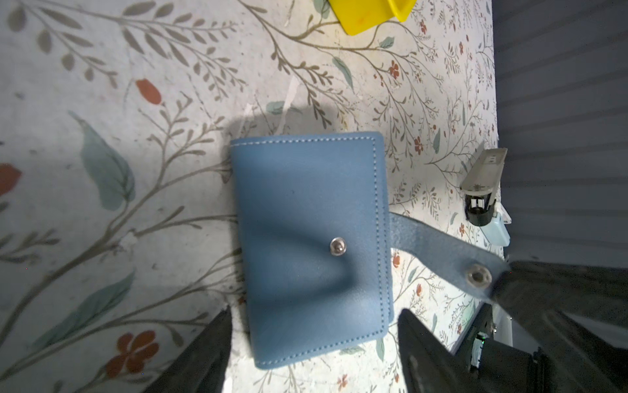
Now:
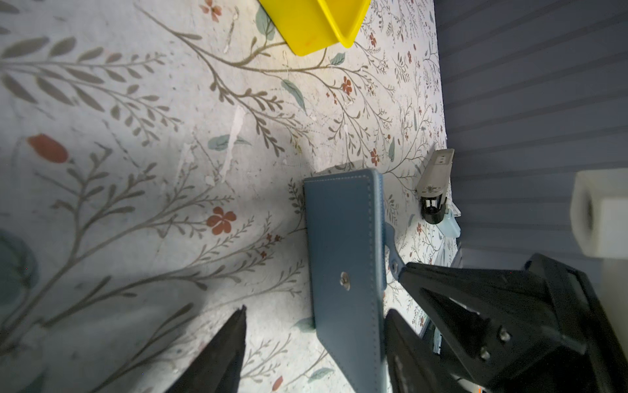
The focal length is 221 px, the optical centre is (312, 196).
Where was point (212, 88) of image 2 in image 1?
[272, 58]
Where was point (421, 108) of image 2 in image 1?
[471, 102]
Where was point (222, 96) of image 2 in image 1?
[280, 65]
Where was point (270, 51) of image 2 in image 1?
[324, 29]
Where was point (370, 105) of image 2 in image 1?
[417, 92]
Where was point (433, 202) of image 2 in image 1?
[479, 202]
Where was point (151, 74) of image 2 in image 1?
[225, 39]
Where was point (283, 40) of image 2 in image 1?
[336, 20]
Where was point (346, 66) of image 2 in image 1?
[395, 50]
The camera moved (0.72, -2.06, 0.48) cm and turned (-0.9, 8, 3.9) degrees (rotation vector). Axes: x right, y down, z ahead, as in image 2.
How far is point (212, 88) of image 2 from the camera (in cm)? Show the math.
Same point in image 1: (272, 58)
Lens distortion: small, but non-square pixels can throw off triangulation
Depth by eye ≈ 11.1 cm
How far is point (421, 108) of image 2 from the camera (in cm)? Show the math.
Same point in image 1: (471, 102)
Lens distortion: small
Corrected for the turn = (471, 102) rotated by (0.9, -8, -3.9) degrees = (423, 97)
Parallax in y = 97 − 108 = -11 px
Pixels from centre = 97 − 196 = -99 px
Depth = (focal length × move down − pixels from centre × move ahead) ÷ parallax = (221 × (-2.06) − (-99) × 0.48) ÷ (-11) = (-455.26 − (-47.52)) ÷ (-11) = -407.74 ÷ (-11) = 37.1 cm
